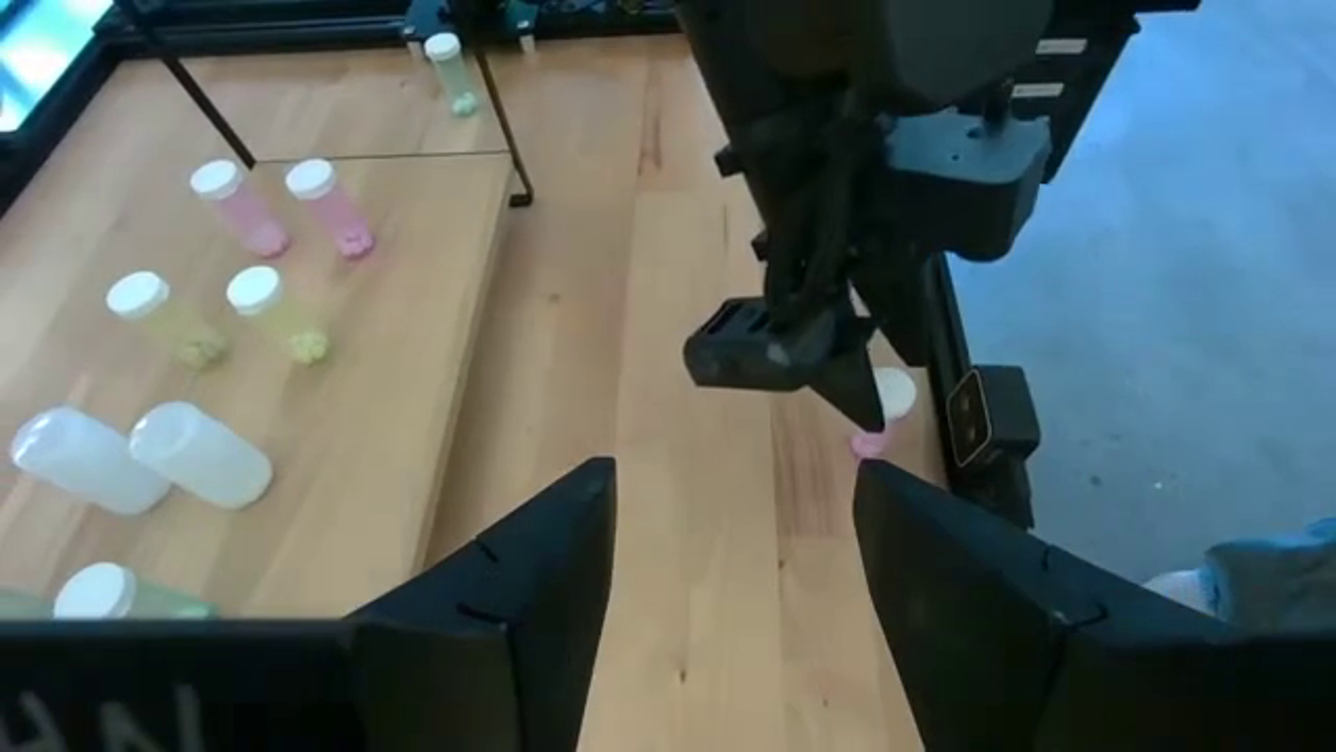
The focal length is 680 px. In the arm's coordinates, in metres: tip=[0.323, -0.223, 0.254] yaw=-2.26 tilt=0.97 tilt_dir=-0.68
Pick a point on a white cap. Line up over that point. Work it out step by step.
White cap: at (140, 291)
Going straight down, the gripper lands at: (708, 736)
Error right in the picture ≈ -0.296 m
Error up in the picture ≈ 0.197 m
Picture right, in the arm's axes = (cos(yaw), sin(yaw)) = (cos(-2.26), sin(-2.26)) = (-0.636, -0.772)
Picture up, in the arm's axes = (-sin(yaw), cos(yaw)) = (0.772, -0.636)
Move = error right * picture right + error up * picture up = -0.296 * (-0.636, -0.772) + 0.197 * (0.772, -0.636) = (0.340, 0.103) m
Goal = tip + move = (0.323, -0.223) + (0.340, 0.103) = (0.663, -0.120) m
Distance to move = sqrt(0.340^2 + 0.103^2) = 0.355 m
Already lined up (within 0.02 m)? 0.355 >= 0.02, so no
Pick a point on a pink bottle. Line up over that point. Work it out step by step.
Pink bottle: at (220, 186)
Going straight down, the gripper lands at: (708, 736)
Error right in the picture ≈ -0.281 m
Error up in the picture ≈ 0.275 m
Picture right, in the arm's axes = (cos(yaw), sin(yaw)) = (cos(-2.26), sin(-2.26)) = (-0.636, -0.772)
Picture up, in the arm's axes = (-sin(yaw), cos(yaw)) = (0.772, -0.636)
Move = error right * picture right + error up * picture up = -0.281 * (-0.636, -0.772) + 0.275 * (0.772, -0.636) = (0.391, 0.042) m
Goal = tip + move = (0.323, -0.223) + (0.391, 0.042) = (0.714, -0.181) m
Distance to move = sqrt(0.391^2 + 0.042^2) = 0.393 m
Already lined up (within 0.02 m)? 0.393 >= 0.02, so no
